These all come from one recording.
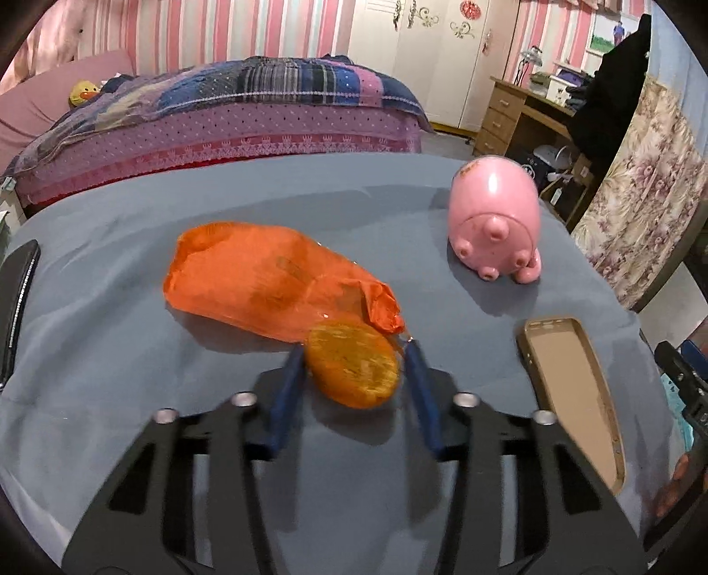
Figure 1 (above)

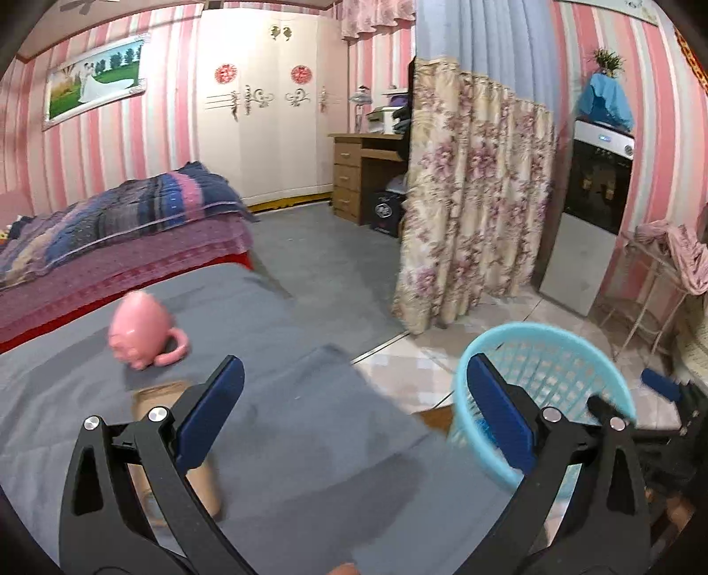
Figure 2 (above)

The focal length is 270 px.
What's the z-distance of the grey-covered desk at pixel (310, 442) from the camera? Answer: Looking through the camera, the grey-covered desk at pixel (310, 442) is about 19.8 centimeters away.
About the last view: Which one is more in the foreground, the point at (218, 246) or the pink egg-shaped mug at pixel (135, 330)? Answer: Between the point at (218, 246) and the pink egg-shaped mug at pixel (135, 330), the one more in the foreground is the pink egg-shaped mug at pixel (135, 330).
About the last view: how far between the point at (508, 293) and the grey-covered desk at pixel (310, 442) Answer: The direct distance between the point at (508, 293) and the grey-covered desk at pixel (310, 442) works out to 126.3 centimeters.
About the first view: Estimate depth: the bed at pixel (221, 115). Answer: The z-distance from the camera to the bed at pixel (221, 115) is 74.5 centimeters.
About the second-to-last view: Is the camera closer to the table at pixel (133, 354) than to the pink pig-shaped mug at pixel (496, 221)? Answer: Yes
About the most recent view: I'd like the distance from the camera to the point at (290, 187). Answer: The camera is separated from the point at (290, 187) by 259.6 centimeters.
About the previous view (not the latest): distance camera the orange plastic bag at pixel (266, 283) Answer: The orange plastic bag at pixel (266, 283) has a depth from the camera of 14.0 centimeters.
